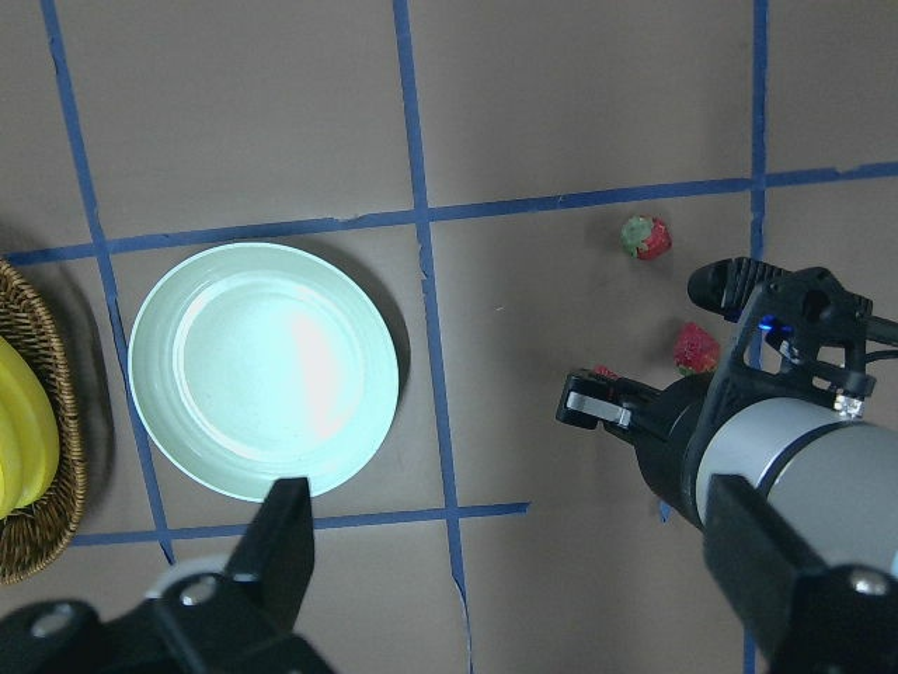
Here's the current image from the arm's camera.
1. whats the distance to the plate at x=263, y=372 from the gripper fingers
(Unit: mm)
Roughly 372 mm.
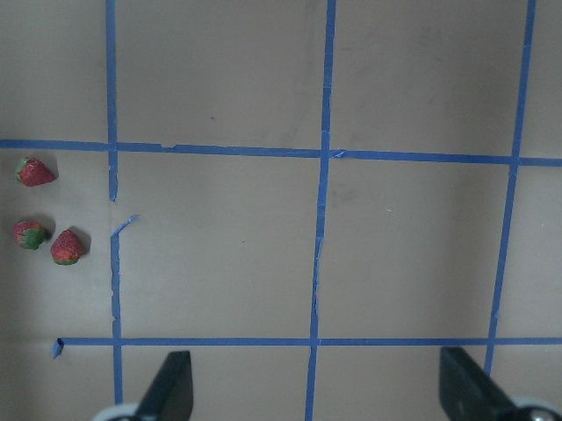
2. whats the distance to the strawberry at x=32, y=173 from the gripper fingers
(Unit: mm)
Roughly 402 mm.
